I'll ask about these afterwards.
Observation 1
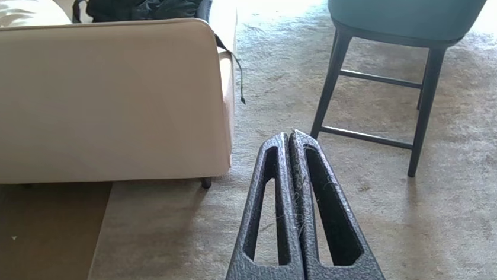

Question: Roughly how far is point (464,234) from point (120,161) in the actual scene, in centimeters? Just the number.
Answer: 108.6

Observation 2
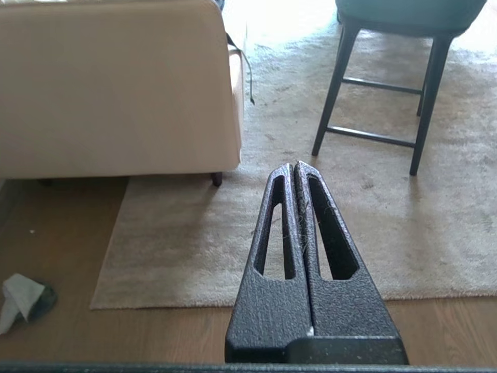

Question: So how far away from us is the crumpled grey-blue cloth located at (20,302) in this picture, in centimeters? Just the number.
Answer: 93.9

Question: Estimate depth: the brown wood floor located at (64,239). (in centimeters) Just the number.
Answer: 113.1

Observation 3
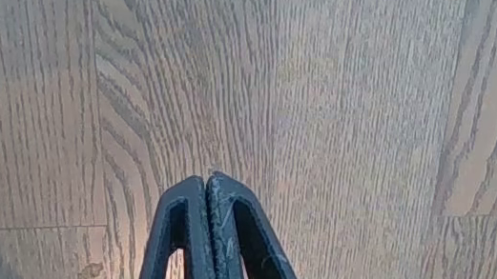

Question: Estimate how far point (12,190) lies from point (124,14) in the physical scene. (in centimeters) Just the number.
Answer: 15.4

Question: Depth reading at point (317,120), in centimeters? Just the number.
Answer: 45.2

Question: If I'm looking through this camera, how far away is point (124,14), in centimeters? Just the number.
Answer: 41.7

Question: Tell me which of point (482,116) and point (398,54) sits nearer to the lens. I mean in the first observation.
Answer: point (482,116)

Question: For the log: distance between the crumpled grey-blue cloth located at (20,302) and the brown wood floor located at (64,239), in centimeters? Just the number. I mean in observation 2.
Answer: 24.1

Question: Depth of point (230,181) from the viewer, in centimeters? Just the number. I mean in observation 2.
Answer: 123.3

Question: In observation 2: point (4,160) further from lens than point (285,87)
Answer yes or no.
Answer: No

